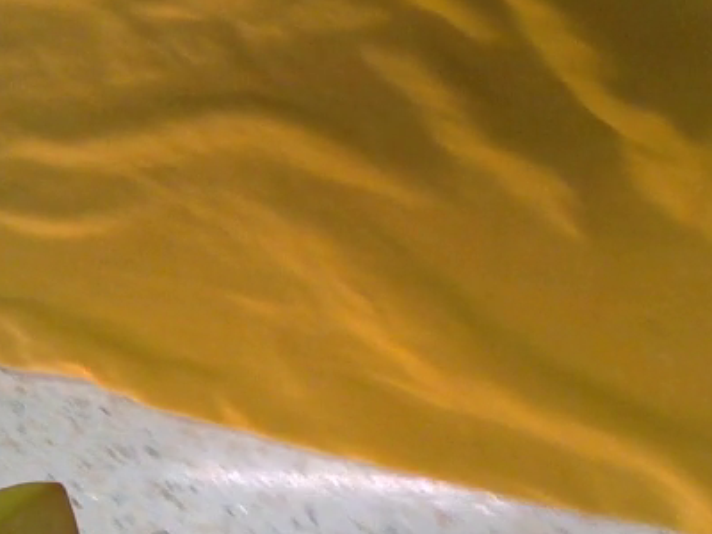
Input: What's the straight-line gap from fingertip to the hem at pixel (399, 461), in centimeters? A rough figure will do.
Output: Approx. 11 centimeters.
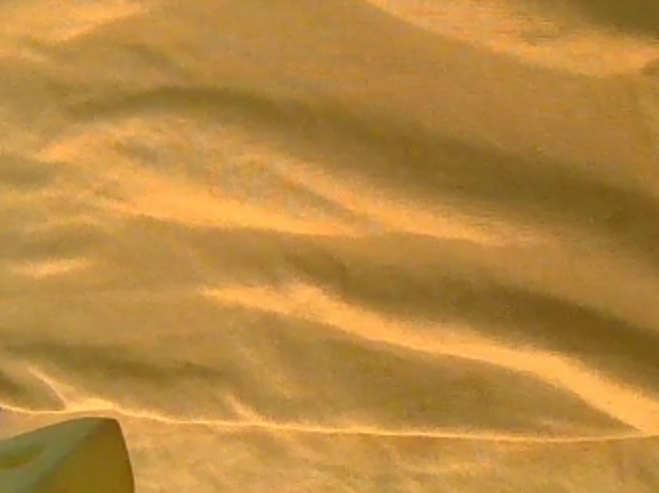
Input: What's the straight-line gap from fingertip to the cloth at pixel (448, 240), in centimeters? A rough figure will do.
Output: Approx. 10 centimeters.
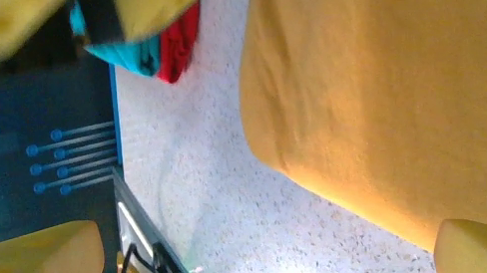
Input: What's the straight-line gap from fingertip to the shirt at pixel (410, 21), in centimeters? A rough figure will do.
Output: Approx. 12 centimeters.
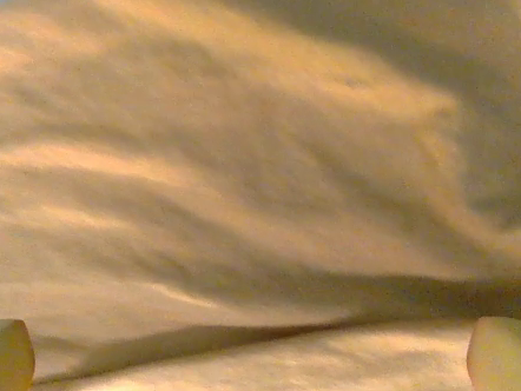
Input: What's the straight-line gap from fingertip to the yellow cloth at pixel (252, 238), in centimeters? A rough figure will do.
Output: Approx. 6 centimeters.
